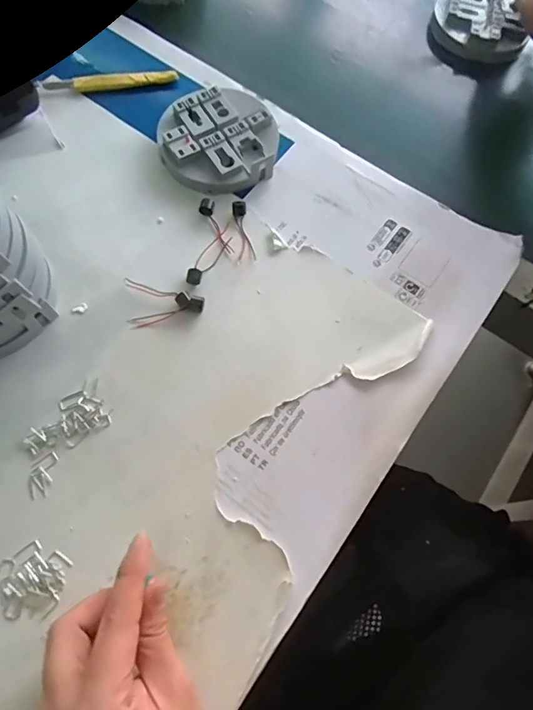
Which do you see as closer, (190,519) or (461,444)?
(190,519)

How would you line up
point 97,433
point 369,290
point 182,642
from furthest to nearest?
1. point 369,290
2. point 97,433
3. point 182,642

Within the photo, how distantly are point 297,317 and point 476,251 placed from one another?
6.36 inches

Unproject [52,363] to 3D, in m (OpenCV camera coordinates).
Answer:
(-0.159, 0.006, 0.369)

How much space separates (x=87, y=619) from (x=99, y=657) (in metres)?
0.031

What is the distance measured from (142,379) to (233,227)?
0.147 m

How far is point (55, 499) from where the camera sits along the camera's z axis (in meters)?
0.337

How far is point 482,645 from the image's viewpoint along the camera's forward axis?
1.147 feet

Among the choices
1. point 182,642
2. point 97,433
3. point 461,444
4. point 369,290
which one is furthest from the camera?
point 461,444

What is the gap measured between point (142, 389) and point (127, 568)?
0.423 ft

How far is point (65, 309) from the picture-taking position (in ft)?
1.259

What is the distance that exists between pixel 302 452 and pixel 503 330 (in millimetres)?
232

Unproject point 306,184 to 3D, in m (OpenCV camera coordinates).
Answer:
(0.035, -0.149, 0.436)

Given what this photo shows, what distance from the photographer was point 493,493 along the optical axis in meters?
0.947

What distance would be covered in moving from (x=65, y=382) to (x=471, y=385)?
65.7 cm

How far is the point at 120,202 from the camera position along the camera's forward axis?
0.420m

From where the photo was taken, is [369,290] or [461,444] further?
[461,444]

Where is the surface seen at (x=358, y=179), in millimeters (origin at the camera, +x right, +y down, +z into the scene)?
(81, -154, 438)

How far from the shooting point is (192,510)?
34.0 centimetres

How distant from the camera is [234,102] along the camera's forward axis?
440 mm

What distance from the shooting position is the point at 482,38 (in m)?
0.497

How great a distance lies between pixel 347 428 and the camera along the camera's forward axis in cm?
36.0
